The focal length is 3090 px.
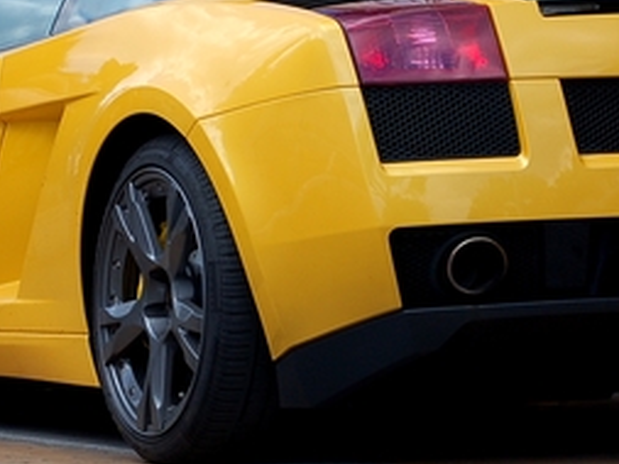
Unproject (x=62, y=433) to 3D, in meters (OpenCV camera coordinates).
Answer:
(-0.61, 0.49, 7.61)

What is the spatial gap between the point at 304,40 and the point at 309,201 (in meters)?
0.33

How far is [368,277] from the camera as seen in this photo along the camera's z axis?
616 centimetres

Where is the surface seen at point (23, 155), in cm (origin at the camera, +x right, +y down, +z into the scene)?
(-66, -18, 717)

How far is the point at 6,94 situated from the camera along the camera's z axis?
723 centimetres

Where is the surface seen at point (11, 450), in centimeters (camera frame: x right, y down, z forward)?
(-69, 51, 722)

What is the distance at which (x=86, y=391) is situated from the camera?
349 inches

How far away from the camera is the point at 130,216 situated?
22.0ft

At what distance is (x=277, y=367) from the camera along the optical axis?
6353 mm

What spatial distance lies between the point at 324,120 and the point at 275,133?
0.13 metres

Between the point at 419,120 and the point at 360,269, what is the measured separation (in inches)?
12.6

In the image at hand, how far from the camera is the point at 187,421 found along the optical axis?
256 inches

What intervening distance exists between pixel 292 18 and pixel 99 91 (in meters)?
0.67

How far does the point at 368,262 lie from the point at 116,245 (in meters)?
0.82

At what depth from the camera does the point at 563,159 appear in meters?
6.19

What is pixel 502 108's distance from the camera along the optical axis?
616cm

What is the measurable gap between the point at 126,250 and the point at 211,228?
442 mm

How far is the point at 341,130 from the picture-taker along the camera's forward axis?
6126 mm
